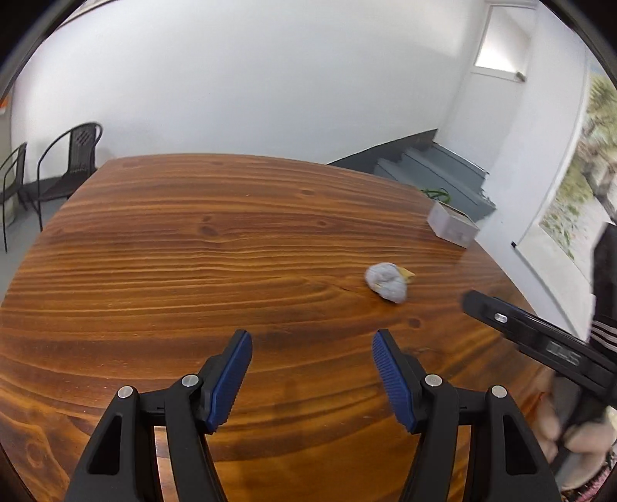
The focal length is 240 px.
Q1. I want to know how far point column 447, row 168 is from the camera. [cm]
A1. 159.8 centimetres

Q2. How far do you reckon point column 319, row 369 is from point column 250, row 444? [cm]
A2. 8.6 centimetres

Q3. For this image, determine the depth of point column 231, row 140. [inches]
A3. 57.2 inches

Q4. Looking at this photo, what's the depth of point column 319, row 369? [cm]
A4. 18.8 centimetres

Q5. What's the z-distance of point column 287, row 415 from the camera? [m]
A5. 0.152 metres

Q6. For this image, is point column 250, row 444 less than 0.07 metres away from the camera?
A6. No

